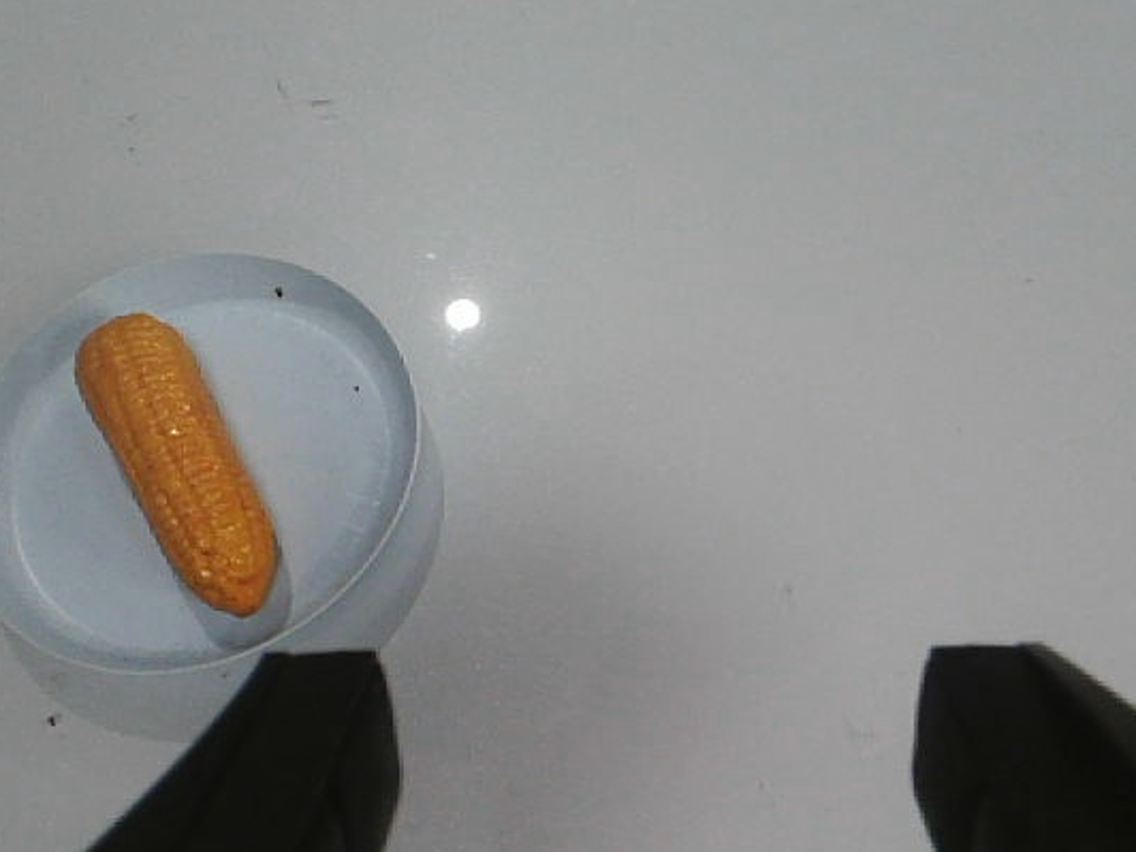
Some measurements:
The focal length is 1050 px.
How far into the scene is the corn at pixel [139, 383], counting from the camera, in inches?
16.1 in.

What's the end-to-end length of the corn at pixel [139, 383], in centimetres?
13.1 cm.

